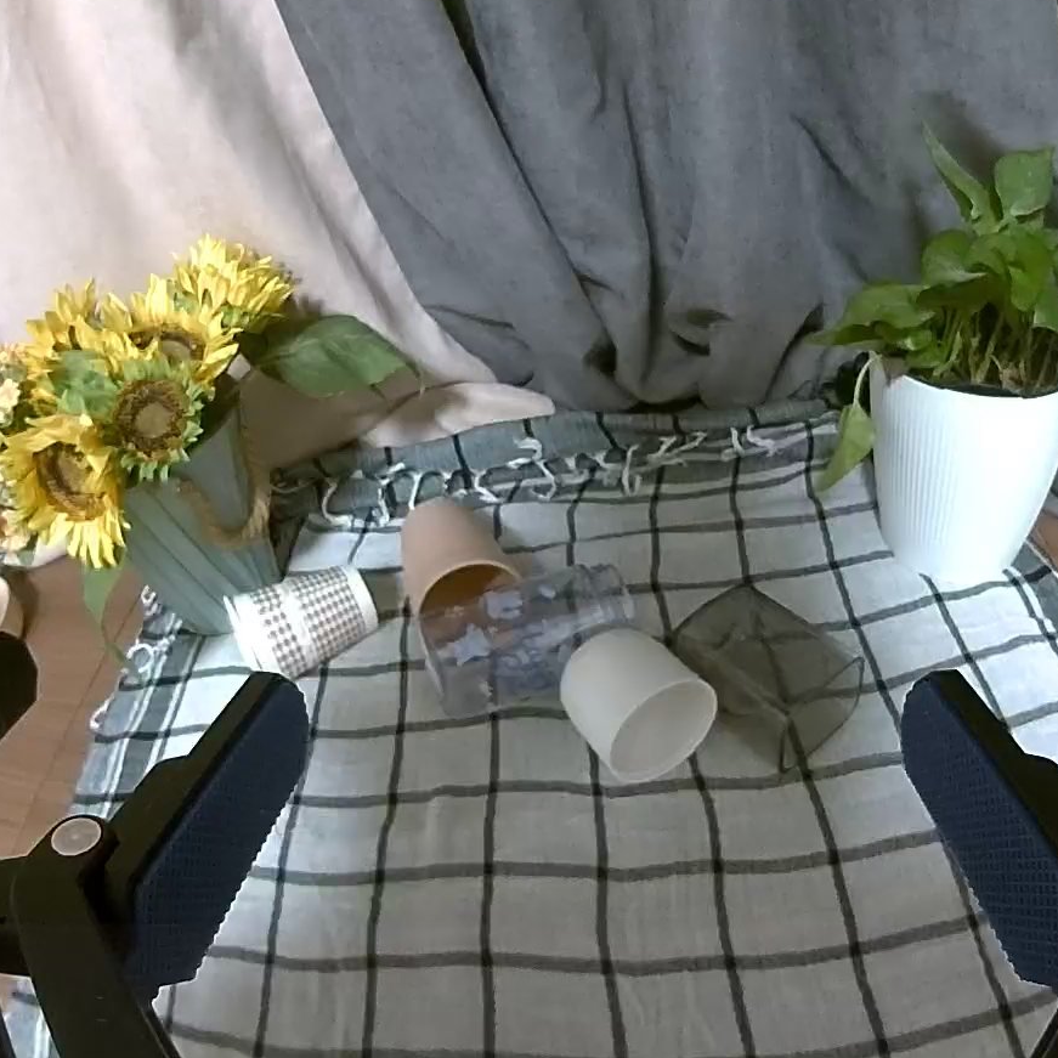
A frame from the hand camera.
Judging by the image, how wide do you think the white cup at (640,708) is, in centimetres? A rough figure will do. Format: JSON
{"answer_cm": 6}
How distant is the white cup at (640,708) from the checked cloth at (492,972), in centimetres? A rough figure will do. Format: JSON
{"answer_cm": 15}
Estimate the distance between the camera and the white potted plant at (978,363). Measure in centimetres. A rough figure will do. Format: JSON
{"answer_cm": 42}
